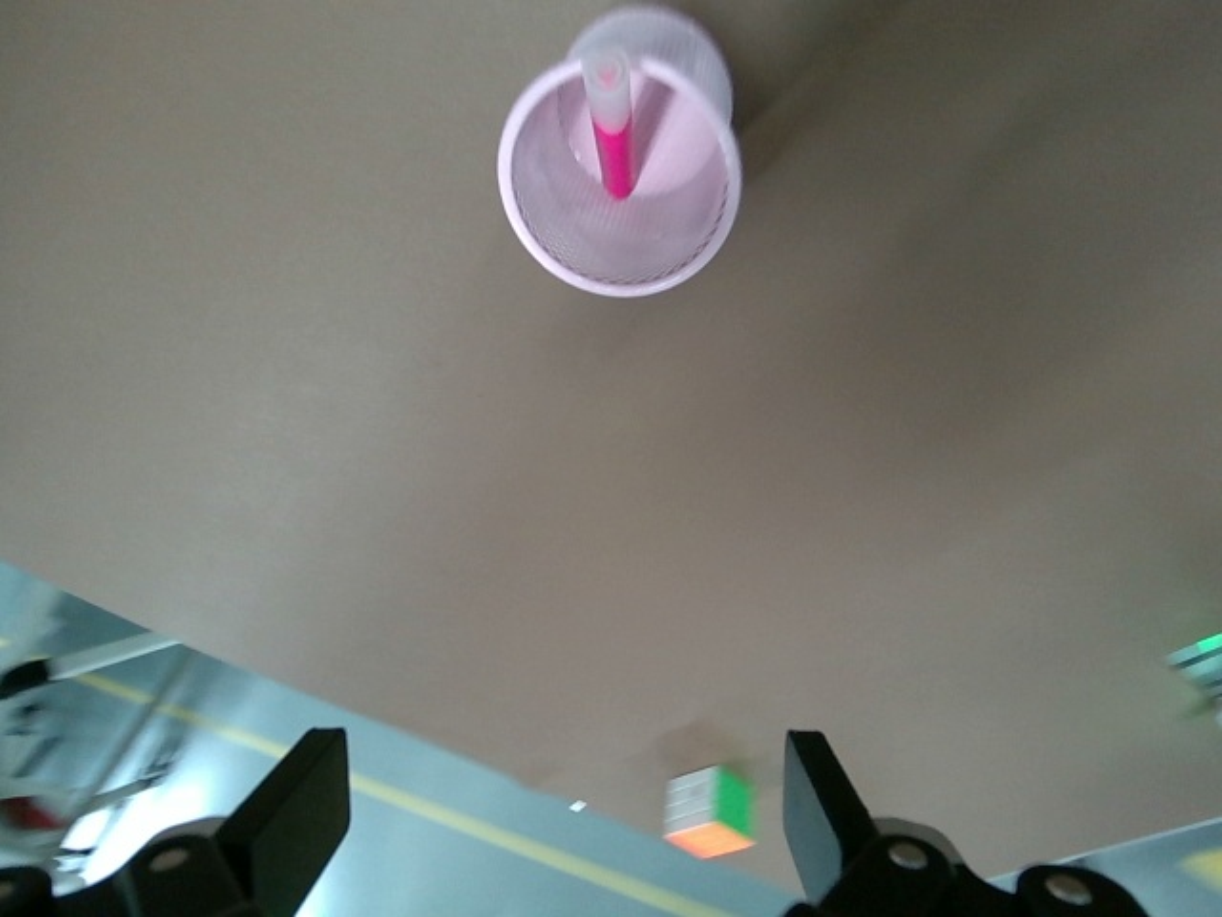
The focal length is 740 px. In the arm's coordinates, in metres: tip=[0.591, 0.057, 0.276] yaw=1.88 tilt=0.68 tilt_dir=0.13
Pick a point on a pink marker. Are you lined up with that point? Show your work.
Pink marker: pixel (604, 71)
Spot straight below the gripper: (670, 207)
Offset right in the picture ≈ -0.014 m
Offset up in the picture ≈ 0.091 m
Picture right, in the arm's axes = (cos(yaw), sin(yaw)) = (cos(1.88), sin(1.88)) = (-0.304, 0.953)
Picture up, in the arm's axes = (-sin(yaw), cos(yaw)) = (-0.953, -0.304)
Move = offset right × picture right + offset up × picture up = -0.014 × (-0.304, 0.953) + 0.091 × (-0.953, -0.304) = (-0.082, -0.041) m
Goal = tip + move = (0.591, 0.057) + (-0.082, -0.041) = (0.509, 0.016) m
Length of the move = √((-0.082)² + (-0.041)²) = 0.092 m
Lined up (within 0.02 m)? 0.092 ≥ 0.02, so no
